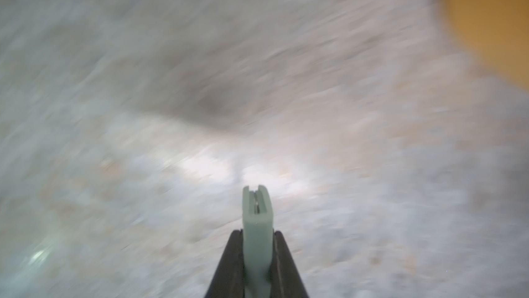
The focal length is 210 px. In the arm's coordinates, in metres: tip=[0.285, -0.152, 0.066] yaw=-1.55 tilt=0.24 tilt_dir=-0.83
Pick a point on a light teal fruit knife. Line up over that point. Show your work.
Light teal fruit knife: pixel (257, 216)
Spot straight below the gripper: (247, 174)
Error right in the picture ≈ -0.004 m
Error up in the picture ≈ 0.025 m, after correcting for the viewing angle (in raw pixels, the point is below the landing spot)
Picture right, in the arm's axes = (cos(yaw), sin(yaw)) = (cos(-1.55), sin(-1.55)) = (0.021, -1.000)
Picture up, in the arm's axes = (-sin(yaw), cos(yaw)) = (1.000, 0.021)
Move = error right × picture right + error up × picture up = -0.004 × (0.021, -1.000) + 0.025 × (1.000, 0.021) = (0.025, 0.005) m
New position = tip + move = (0.285, -0.152) + (0.025, 0.005) = (0.310, -0.147) m
Length of the move = √(0.025² + 0.005²) = 0.025 m
Lined up before moving (within 0.02 m)? 0.025 ≥ 0.02, so no
